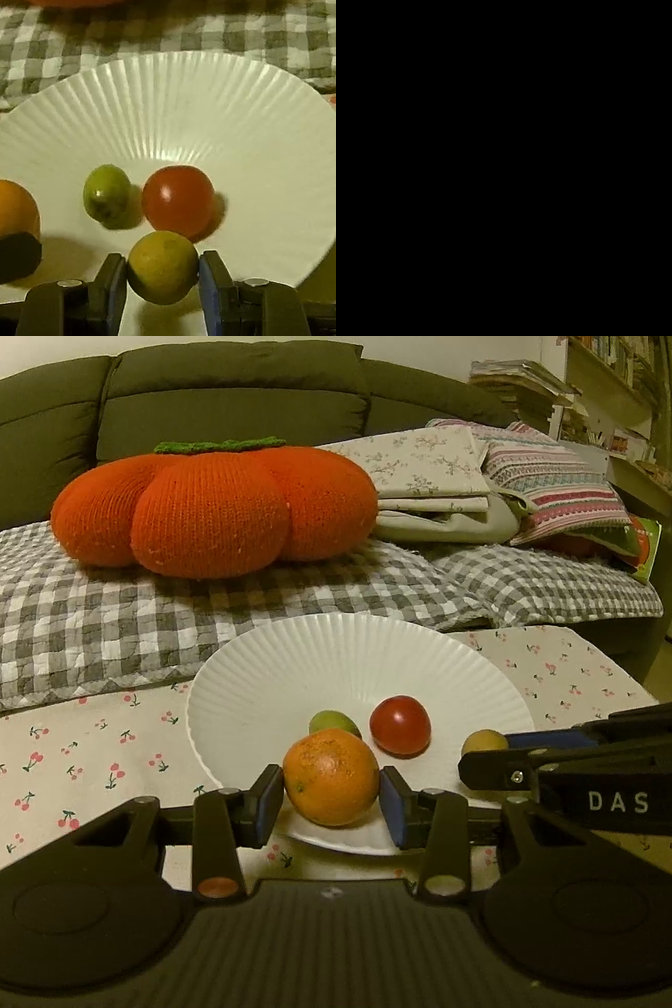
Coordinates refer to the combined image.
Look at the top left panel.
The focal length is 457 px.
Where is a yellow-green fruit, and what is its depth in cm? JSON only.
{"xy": [161, 266], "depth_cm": 12.7}
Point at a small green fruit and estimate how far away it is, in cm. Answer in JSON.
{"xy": [105, 192], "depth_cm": 23.5}
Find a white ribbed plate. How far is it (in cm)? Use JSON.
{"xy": [176, 104], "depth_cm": 28.9}
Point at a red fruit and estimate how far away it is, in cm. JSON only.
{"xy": [178, 200], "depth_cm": 21.7}
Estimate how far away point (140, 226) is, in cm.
24.2
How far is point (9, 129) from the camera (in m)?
0.275
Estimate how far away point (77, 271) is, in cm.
21.9
